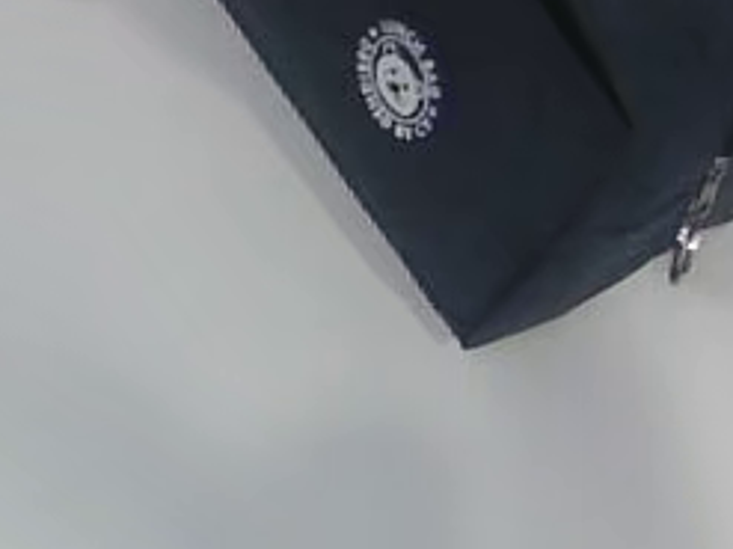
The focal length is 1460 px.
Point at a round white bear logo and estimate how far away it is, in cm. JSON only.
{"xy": [399, 81], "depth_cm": 42.8}
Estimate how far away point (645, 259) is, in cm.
49.4
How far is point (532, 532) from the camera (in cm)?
47.5
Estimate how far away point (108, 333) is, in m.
0.47
